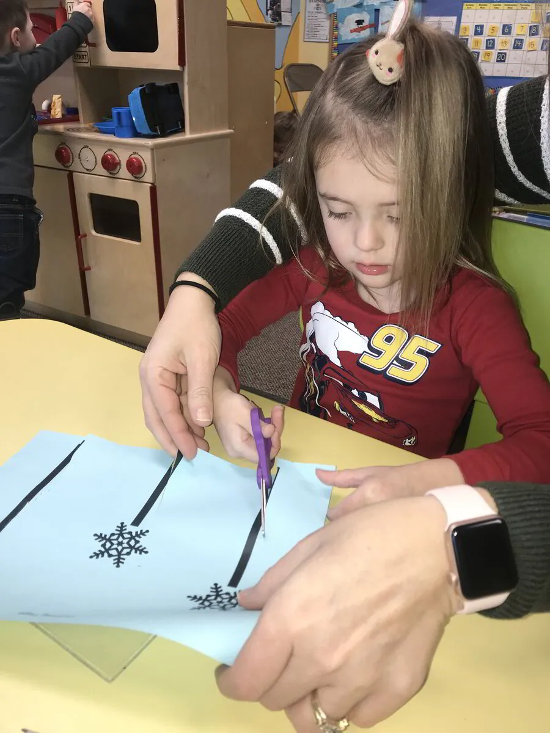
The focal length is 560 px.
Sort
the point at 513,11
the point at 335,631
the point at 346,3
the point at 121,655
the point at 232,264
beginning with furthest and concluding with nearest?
the point at 346,3 → the point at 513,11 → the point at 232,264 → the point at 121,655 → the point at 335,631

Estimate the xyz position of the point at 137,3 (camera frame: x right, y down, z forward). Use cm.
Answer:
(-40, -106, 162)

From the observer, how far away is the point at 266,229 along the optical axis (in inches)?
28.5

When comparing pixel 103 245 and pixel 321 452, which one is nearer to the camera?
pixel 321 452

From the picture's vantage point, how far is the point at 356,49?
0.63 meters

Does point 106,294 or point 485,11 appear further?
point 485,11

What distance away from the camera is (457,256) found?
0.65 metres

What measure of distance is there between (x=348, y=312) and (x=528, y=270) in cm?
23

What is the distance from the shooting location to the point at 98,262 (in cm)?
192

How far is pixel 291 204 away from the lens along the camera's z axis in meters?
0.71

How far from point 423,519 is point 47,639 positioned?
0.26 metres

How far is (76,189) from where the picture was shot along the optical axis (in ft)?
6.03

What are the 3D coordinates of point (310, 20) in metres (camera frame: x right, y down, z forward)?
(0.19, -1.92, 3.09)

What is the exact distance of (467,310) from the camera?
66cm

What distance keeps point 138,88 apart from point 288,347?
37.5 inches

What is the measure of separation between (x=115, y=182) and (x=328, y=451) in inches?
56.6

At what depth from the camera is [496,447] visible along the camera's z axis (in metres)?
0.53

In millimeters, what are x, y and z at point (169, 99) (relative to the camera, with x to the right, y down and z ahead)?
(-318, -806, 1681)

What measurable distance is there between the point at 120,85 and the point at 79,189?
0.44m

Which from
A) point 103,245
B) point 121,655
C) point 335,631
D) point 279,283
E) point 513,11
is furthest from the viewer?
point 513,11

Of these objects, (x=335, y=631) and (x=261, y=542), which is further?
(x=261, y=542)

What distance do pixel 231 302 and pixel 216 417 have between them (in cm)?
23

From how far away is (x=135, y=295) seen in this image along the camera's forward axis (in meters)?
1.89
